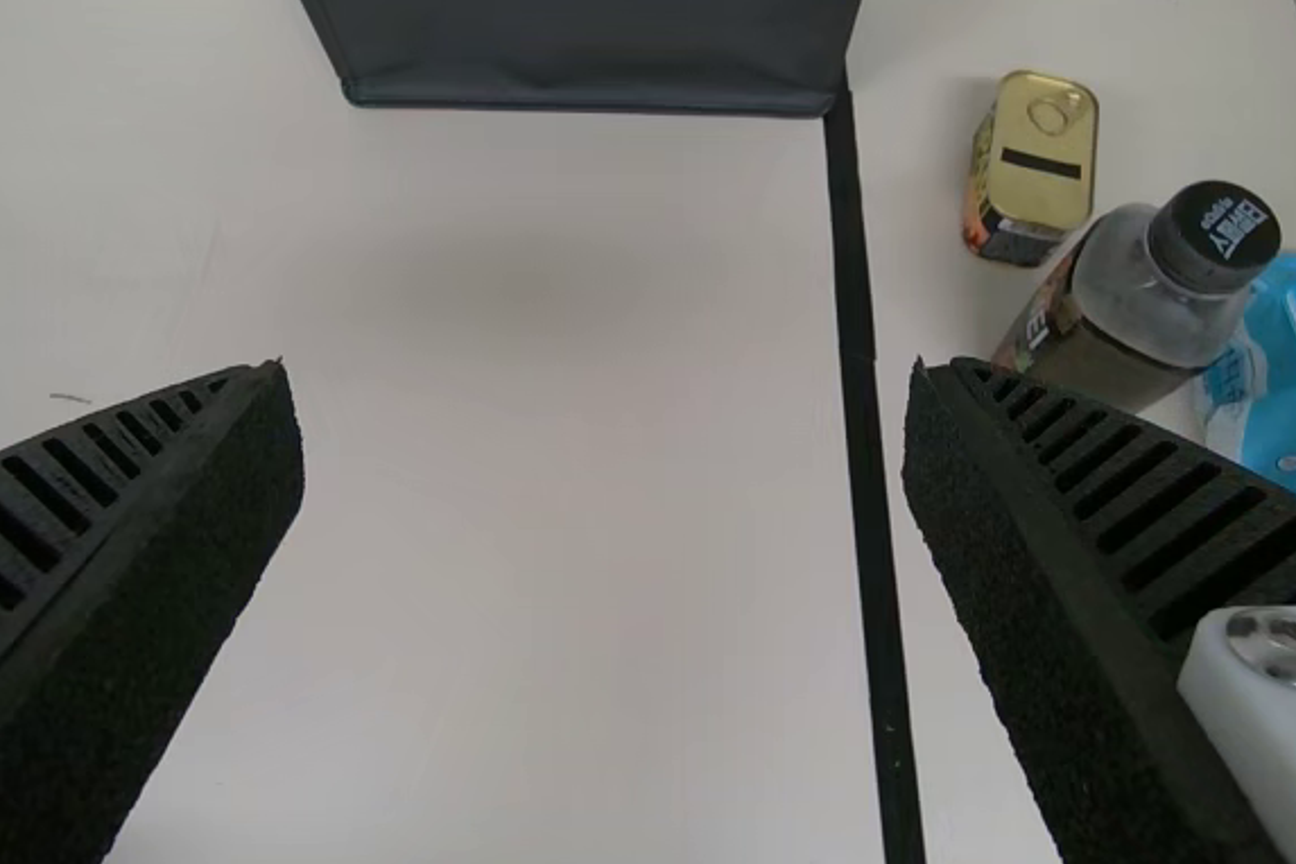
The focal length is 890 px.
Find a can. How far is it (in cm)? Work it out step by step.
Location: (1034, 148)
Endpoints: (1021, 265), (1044, 74)
Apparent span = sqrt((1044 - 1021)**2 + (265 - 74)**2) = 192 px
Real span ~ 11.0 cm
Distance from the camera = focal length * real span / apparent span = 890 * 11.0 / 192 = 51.0 cm
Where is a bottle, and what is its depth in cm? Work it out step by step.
Location: (1134, 313)
Endpoints: (1080, 245), (1219, 349)
Apparent span = sqrt((1219 - 1080)**2 + (349 - 245)**2) = 174 px
Real span ~ 6.6 cm
Distance from the camera = focal length * real span / apparent span = 890 * 6.6 / 174 = 33.8 cm
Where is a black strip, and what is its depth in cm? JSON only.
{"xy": [874, 512], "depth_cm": 44.2}
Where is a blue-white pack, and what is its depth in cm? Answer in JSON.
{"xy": [1290, 403], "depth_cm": 41.5}
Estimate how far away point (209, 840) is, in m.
0.377
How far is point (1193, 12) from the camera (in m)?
0.589
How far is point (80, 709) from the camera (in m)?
0.069
